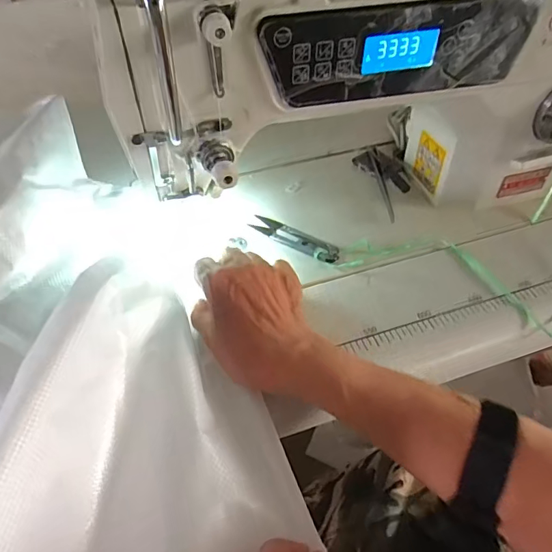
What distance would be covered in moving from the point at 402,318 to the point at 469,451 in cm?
13.7

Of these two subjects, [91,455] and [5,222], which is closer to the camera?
[91,455]

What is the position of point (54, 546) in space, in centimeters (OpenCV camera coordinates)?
(-11.2, 13.6, 24.3)

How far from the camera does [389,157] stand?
0.529 m

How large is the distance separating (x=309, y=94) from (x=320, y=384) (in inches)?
7.75

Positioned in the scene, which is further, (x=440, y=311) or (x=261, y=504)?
(x=440, y=311)

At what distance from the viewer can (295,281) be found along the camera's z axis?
36.8 cm

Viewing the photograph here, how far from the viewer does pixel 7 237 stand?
38.8 cm

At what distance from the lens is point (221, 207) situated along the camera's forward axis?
48.5 cm

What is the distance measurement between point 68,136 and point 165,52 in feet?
0.865

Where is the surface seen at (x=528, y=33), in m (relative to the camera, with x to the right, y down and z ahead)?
(0.182, -0.174, 0.347)

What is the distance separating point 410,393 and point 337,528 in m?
0.332

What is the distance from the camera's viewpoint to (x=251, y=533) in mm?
281

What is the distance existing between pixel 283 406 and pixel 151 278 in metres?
0.158

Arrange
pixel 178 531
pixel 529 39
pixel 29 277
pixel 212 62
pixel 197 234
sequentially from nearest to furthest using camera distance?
pixel 178 531
pixel 212 62
pixel 529 39
pixel 29 277
pixel 197 234

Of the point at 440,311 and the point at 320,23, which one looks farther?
the point at 440,311

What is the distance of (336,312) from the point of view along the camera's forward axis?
1.299 feet

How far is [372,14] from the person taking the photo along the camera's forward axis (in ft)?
1.011

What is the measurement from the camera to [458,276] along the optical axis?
1.394 ft

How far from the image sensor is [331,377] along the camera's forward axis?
30.5 cm

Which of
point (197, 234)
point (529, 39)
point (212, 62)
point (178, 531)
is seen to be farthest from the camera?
point (197, 234)

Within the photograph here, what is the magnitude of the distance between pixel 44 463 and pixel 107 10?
0.249 metres

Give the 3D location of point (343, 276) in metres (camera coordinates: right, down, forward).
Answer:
(0.059, 0.000, 0.425)
